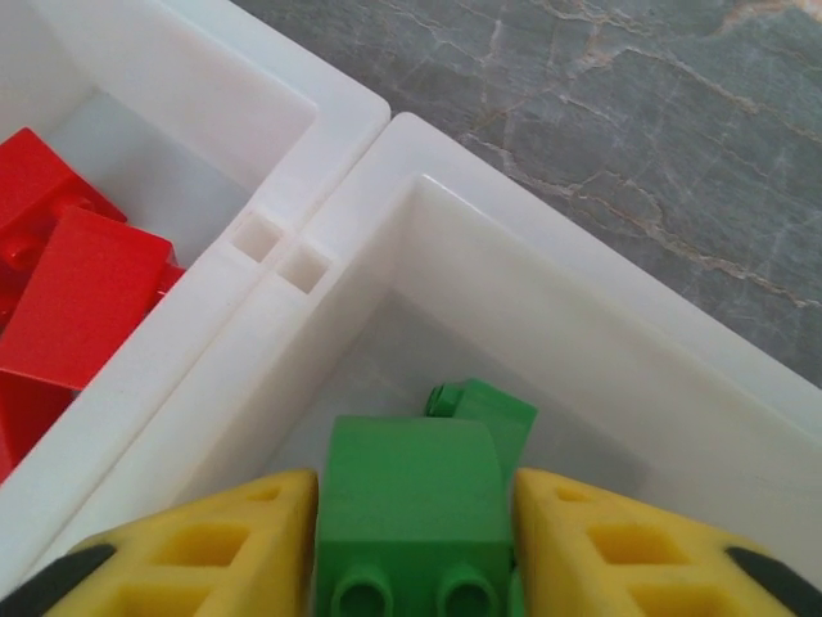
Looking at this frame, how far are the fingertips from the green brick? Answer in centimeters. A rough figure will do.

2

